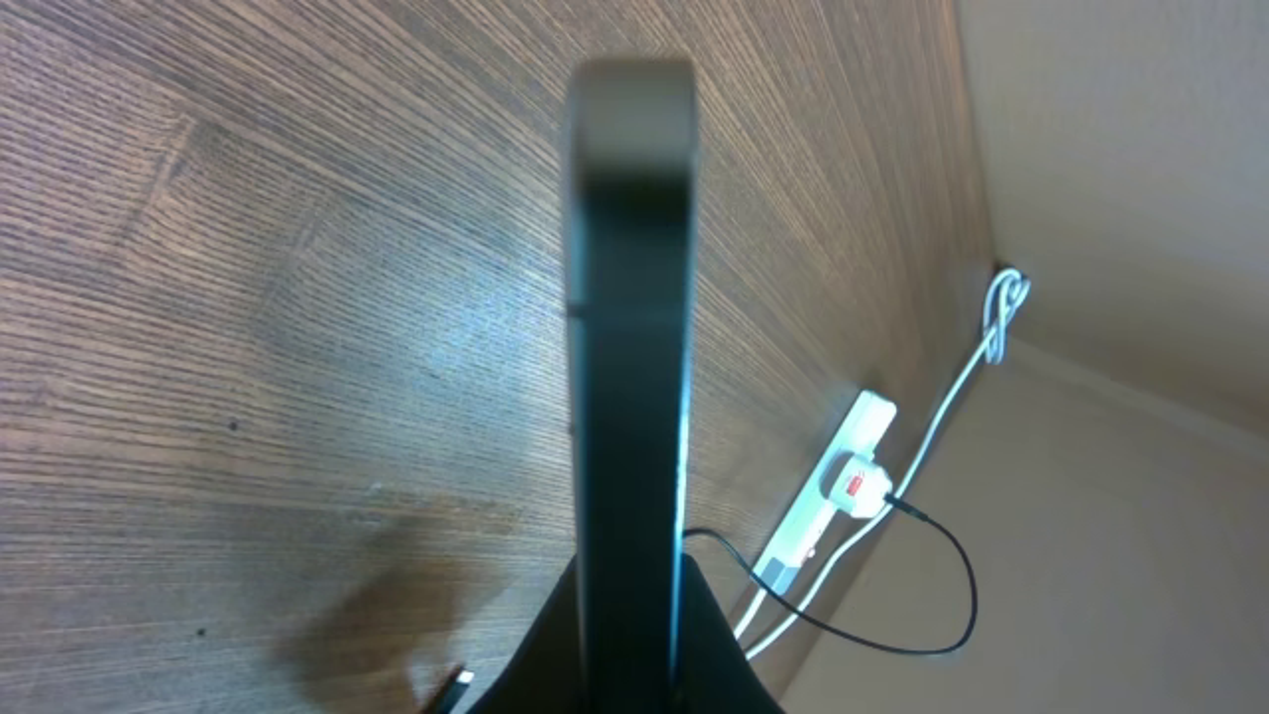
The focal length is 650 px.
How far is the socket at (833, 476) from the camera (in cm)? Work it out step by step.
Actual size ≈ 20.2 cm
Endpoints: (767, 584), (883, 396)
Apparent size = √((883 − 767)² + (584 − 396)²) = 221 px
Distance from the camera = focal length × actual size / apparent size = 650 × 20.2 / 221 = 59.4 cm
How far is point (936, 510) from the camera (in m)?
0.881
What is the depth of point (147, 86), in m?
0.146
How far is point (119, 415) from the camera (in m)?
0.171
